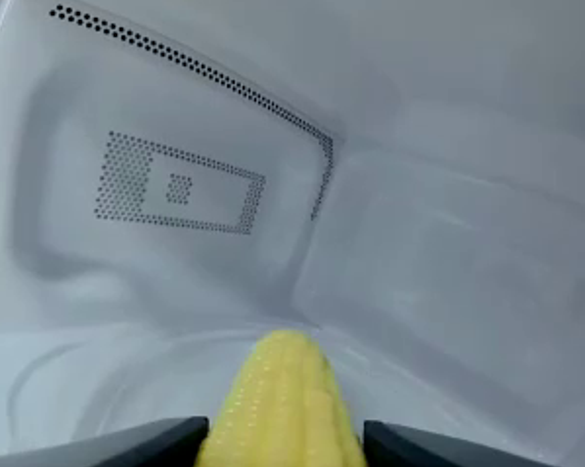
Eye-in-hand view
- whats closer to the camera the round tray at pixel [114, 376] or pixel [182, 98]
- The round tray at pixel [114, 376]
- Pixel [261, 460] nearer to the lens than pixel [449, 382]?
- Yes
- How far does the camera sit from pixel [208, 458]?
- Around 6.8 cm
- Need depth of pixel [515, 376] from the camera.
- Around 17.0 cm
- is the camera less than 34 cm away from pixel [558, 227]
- Yes
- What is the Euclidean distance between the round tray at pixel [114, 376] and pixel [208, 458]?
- Around 9.5 cm
